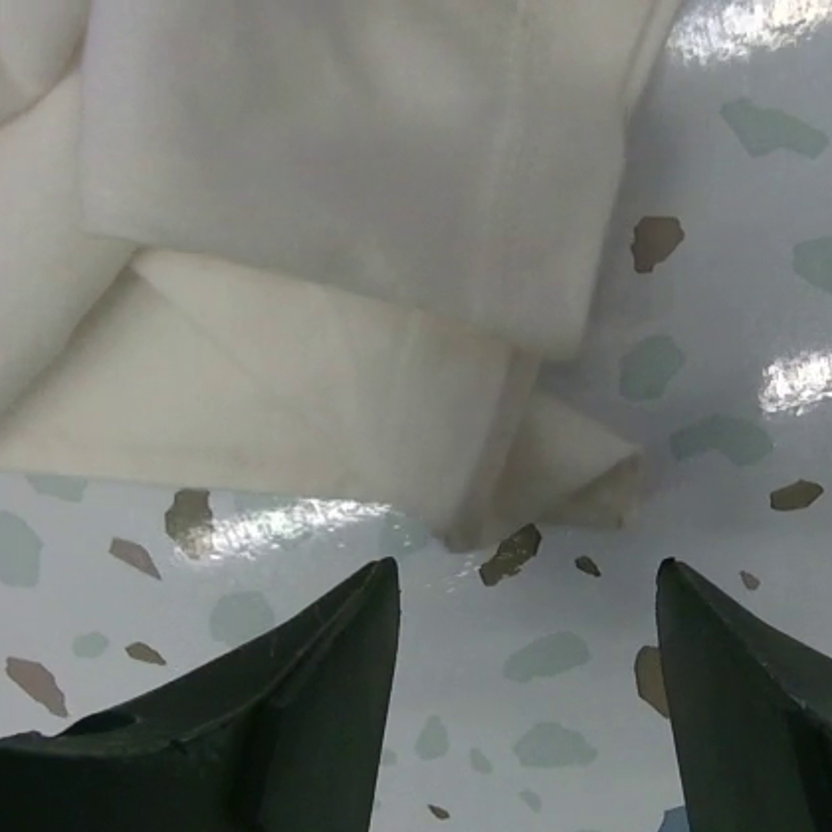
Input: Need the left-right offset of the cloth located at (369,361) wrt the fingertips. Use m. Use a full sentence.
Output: The left/right displacement of the cloth located at (369,361) relative to the tool tip is 0.028 metres left.
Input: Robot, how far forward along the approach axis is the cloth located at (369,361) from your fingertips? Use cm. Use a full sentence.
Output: The remaining forward travel before the fingers are even with the cloth located at (369,361) is 2.4 centimetres.
